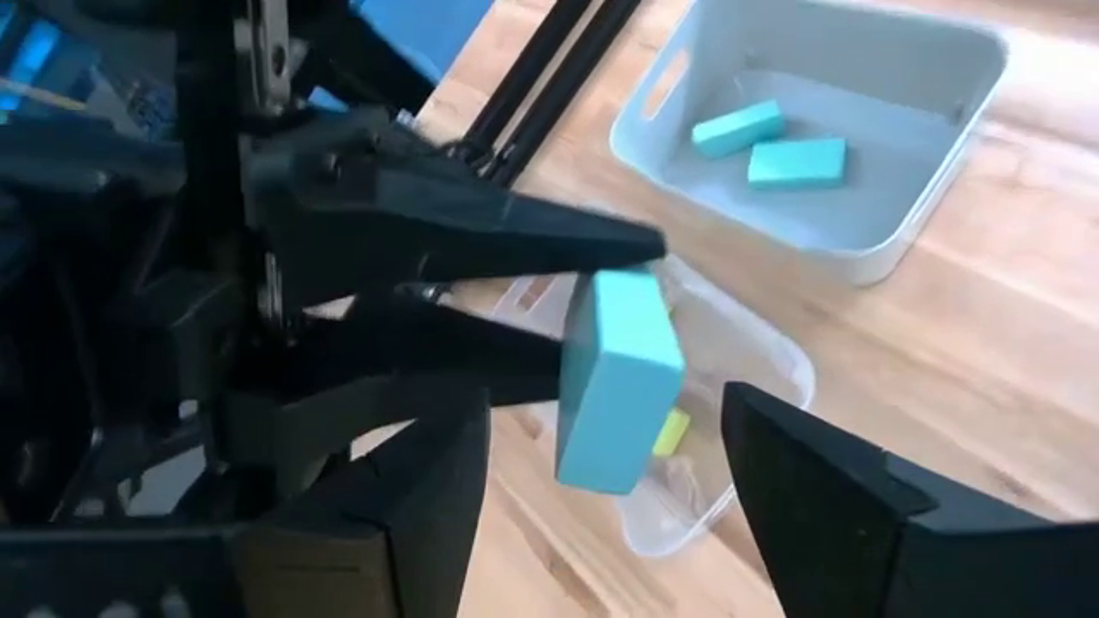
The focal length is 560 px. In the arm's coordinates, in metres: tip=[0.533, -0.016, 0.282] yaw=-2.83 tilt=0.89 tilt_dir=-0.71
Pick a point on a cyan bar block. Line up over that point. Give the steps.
Cyan bar block: pixel (802, 163)
Spot straight below the gripper: (615, 405)
Gap right in the image ≈ 0.016 m
Gap up in the image ≈ 0.205 m
Image right, in the arm's axes = (cos(yaw), sin(yaw)) = (cos(-2.83), sin(-2.83)) = (-0.952, -0.307)
Image up, in the arm's axes = (-sin(yaw), cos(yaw)) = (0.307, -0.952)
Move = gap right · image right + gap up · image up = 0.016 · (-0.952, -0.307) + 0.205 · (0.307, -0.952) = (0.048, -0.200) m
Goal = tip + move = (0.533, -0.016) + (0.048, -0.200) = (0.581, -0.216) m
Length of the move = √(0.048² + (-0.200)²) = 0.206 m
Lined up to begin with (within 0.02 m)? 0.206 ≥ 0.02, so no
